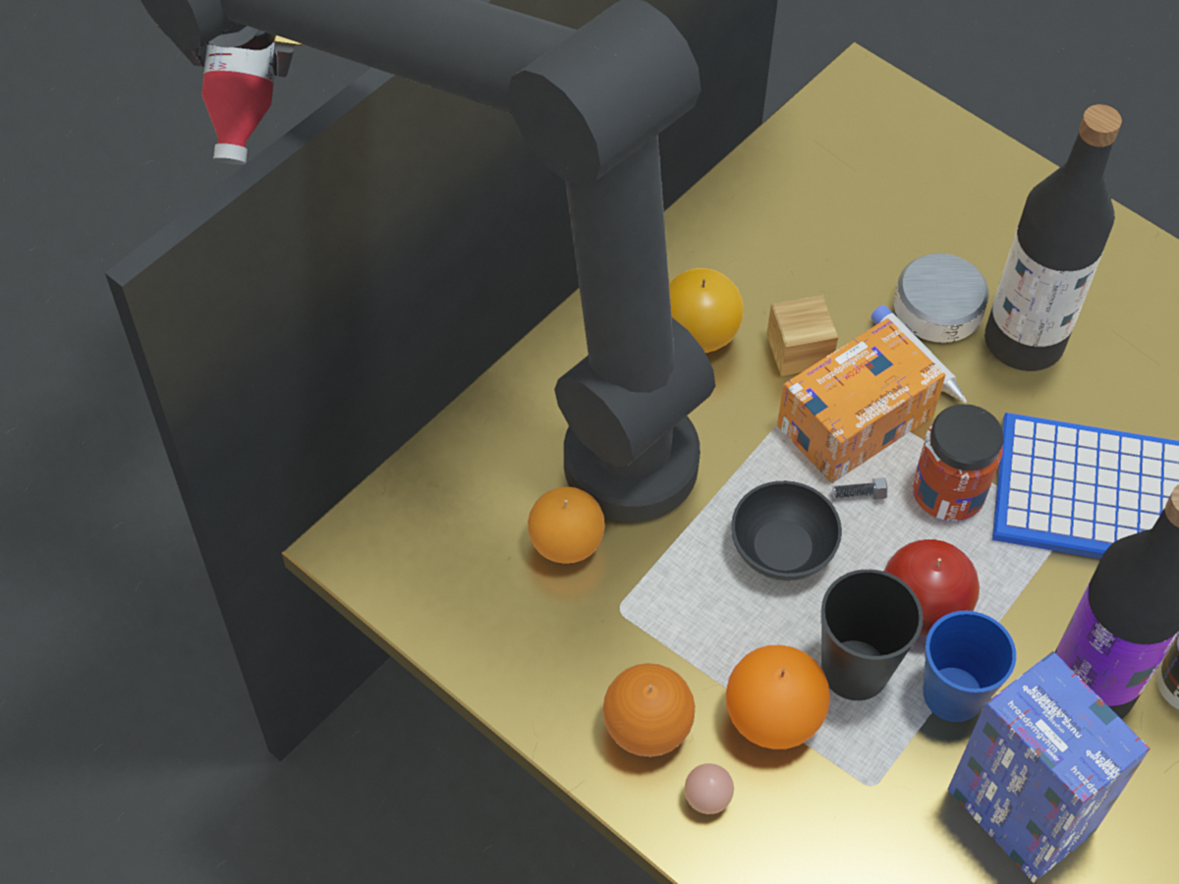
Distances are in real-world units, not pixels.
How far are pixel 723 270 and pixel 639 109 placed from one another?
0.529 meters

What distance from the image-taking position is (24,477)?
7.783 feet

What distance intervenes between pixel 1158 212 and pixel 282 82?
128.0 centimetres

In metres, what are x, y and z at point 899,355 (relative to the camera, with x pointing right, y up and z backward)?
(0.275, 0.077, -1.648)

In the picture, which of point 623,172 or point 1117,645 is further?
point 1117,645

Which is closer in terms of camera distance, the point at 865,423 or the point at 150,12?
the point at 150,12

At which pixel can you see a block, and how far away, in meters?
[801, 333], 1.685 meters

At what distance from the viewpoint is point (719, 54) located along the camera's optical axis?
1975mm

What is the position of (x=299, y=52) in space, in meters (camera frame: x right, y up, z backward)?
(-0.434, 0.582, -2.777)

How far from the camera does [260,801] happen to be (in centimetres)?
214.1

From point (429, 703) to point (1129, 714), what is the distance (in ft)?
3.044

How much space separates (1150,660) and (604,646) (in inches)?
17.37

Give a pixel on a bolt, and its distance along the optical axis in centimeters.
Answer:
(863,489), 163.8 centimeters

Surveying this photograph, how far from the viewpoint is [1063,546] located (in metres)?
1.610

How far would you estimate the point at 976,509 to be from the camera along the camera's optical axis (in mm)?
1623

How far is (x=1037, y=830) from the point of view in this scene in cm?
140.5

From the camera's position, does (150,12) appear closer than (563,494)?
Yes

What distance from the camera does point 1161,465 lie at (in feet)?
5.424

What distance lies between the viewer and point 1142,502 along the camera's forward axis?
1629 mm
